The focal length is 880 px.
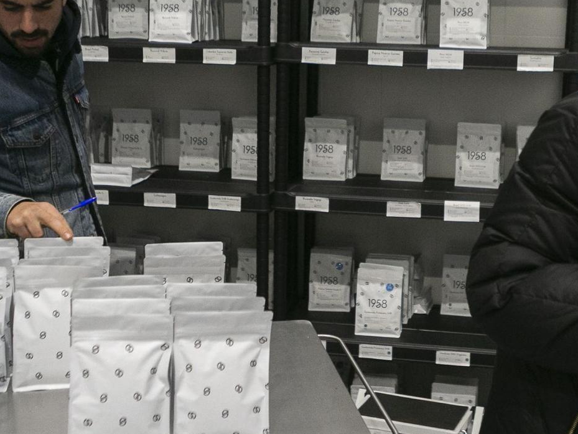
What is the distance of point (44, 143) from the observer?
2084 millimetres

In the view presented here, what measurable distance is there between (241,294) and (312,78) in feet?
7.33

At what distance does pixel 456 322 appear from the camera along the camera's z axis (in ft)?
11.0

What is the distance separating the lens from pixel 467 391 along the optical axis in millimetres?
3354

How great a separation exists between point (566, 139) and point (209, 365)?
0.61m

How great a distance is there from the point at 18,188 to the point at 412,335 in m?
1.66

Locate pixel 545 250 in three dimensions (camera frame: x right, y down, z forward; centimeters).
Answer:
(37, 5, 126)

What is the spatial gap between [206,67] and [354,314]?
1198mm

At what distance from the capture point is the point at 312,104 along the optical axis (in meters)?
3.58

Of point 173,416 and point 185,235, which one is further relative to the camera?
point 185,235

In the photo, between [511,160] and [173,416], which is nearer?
[173,416]

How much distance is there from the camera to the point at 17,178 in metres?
2.06

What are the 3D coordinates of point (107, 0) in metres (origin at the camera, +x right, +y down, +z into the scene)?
(-0.71, -0.85, 3.42)

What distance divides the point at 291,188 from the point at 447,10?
85 centimetres

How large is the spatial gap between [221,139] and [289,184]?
1.32 ft

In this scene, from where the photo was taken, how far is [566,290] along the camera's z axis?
122cm

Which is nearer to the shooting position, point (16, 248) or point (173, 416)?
point (173, 416)

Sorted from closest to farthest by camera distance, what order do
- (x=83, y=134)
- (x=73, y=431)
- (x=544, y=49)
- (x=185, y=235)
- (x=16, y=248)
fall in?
(x=73, y=431), (x=16, y=248), (x=83, y=134), (x=544, y=49), (x=185, y=235)

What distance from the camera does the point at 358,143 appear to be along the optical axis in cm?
358

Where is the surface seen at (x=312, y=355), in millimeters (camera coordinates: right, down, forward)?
(44, 251, 1629)

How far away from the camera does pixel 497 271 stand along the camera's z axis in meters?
1.29

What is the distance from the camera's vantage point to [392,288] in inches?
126

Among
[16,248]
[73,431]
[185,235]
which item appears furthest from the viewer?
[185,235]
